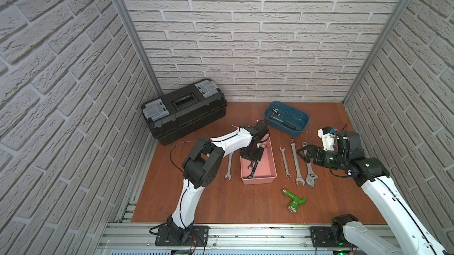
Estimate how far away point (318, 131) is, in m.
0.729
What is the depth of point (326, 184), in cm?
89.4
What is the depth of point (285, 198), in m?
0.855
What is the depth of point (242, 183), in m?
0.879
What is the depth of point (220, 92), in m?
1.039
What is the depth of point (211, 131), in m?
1.098
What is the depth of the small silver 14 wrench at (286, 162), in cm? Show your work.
Physical size: about 16.2 cm
Opposite edges: (282, 147), (289, 178)
Size in the image = sqrt((289 - 282)^2 + (178 - 147)^2) = 32 px
Focal length: about 190 px
Distance = focal length * physical size / size in the image = 190 * 16.2 / 32 = 96.2 cm
